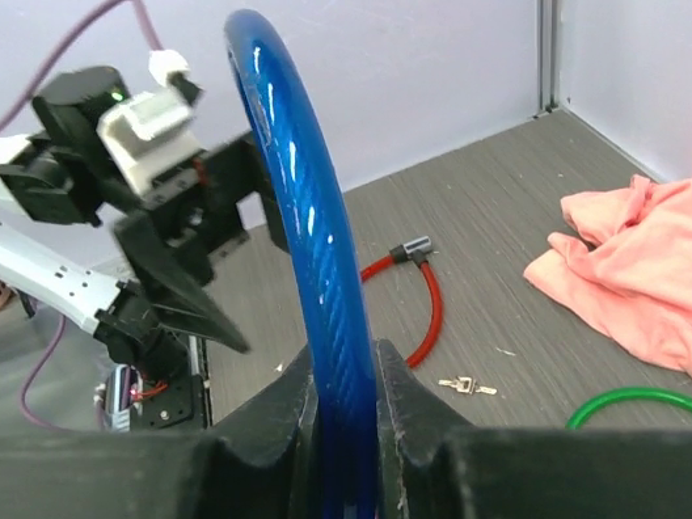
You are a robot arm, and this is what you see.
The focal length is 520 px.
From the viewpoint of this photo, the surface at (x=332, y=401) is 10.0 cm away.
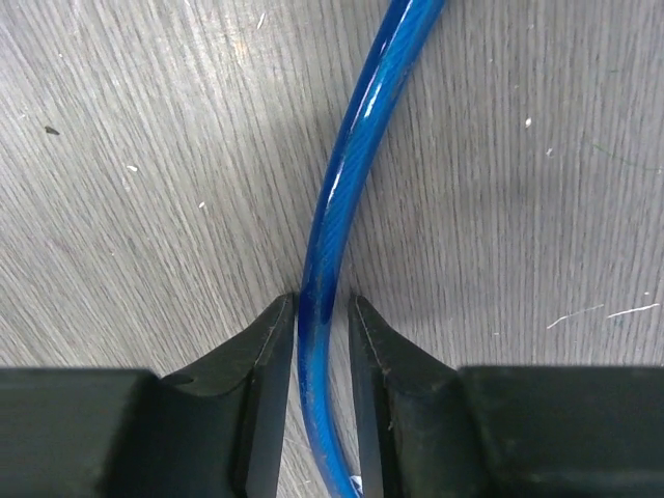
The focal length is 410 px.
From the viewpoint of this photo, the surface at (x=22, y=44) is 11.1 cm away.
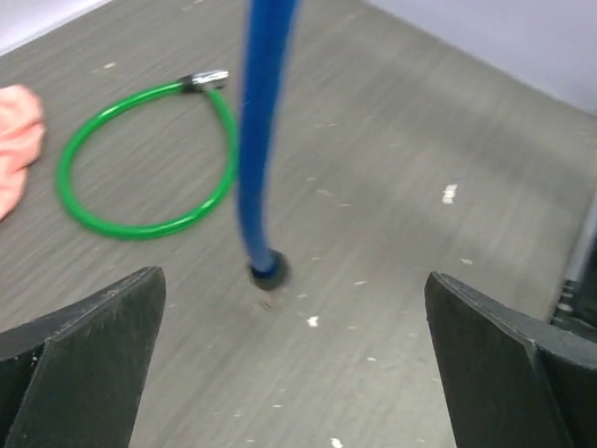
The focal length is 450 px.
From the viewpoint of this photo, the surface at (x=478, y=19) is 71.2 cm away.
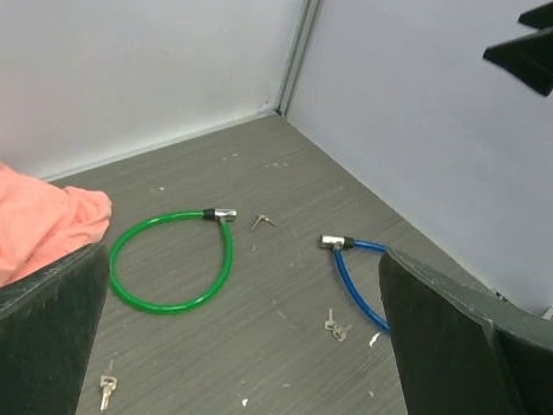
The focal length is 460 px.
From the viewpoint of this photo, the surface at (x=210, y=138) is 100.2 cm away.
